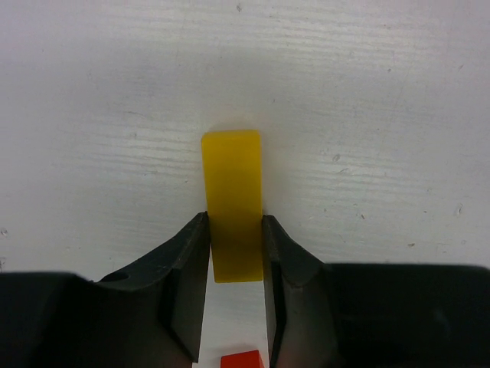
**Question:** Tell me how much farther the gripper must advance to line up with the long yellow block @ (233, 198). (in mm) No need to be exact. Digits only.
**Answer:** 5

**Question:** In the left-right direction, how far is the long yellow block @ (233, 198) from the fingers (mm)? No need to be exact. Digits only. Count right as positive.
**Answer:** +1

